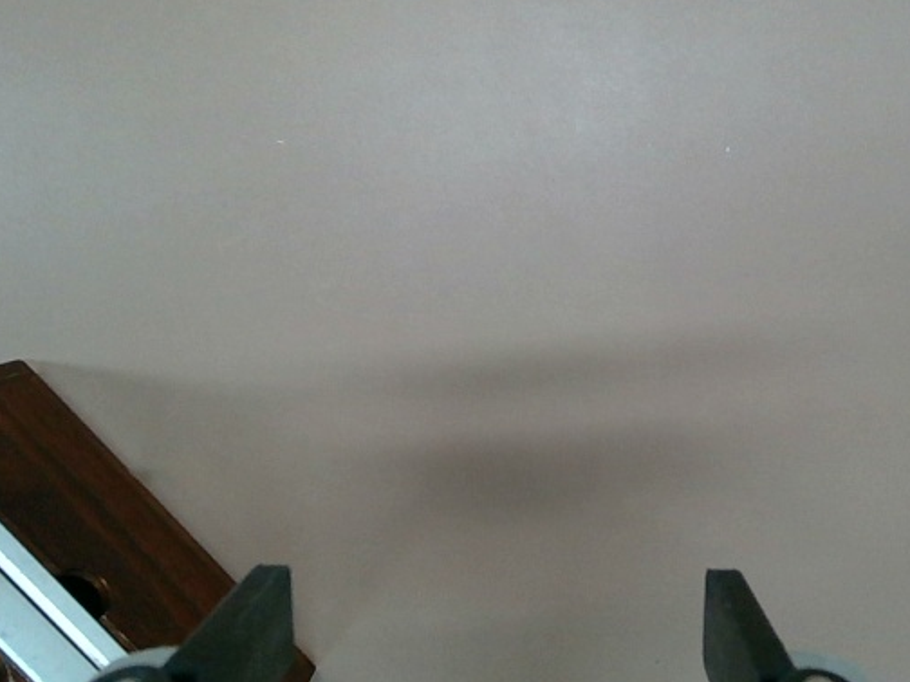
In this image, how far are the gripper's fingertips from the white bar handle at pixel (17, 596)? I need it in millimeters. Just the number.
412
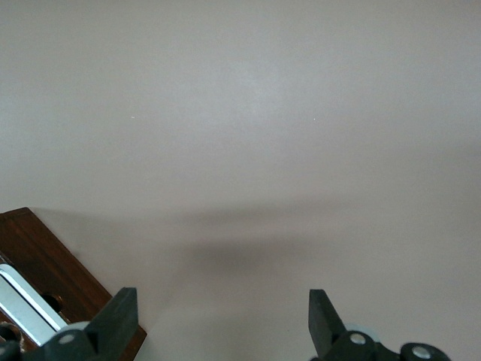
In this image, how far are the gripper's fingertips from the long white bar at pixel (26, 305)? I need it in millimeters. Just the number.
417
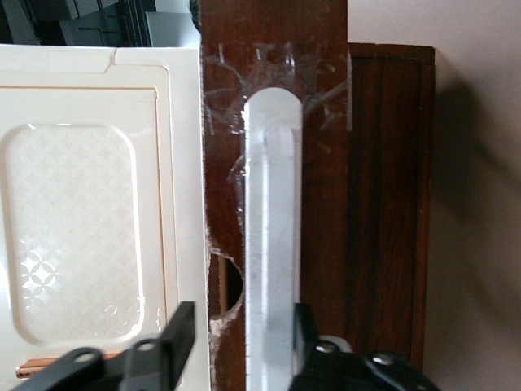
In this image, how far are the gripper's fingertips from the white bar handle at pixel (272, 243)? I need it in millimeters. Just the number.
39
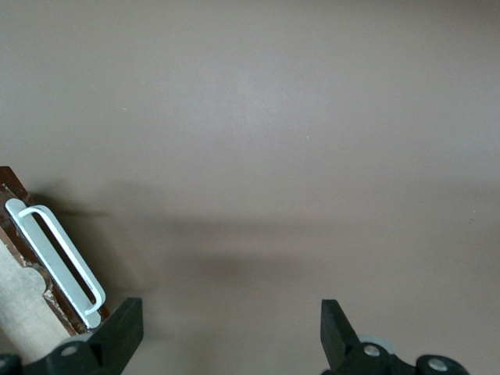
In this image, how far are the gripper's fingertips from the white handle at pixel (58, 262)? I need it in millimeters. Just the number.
375
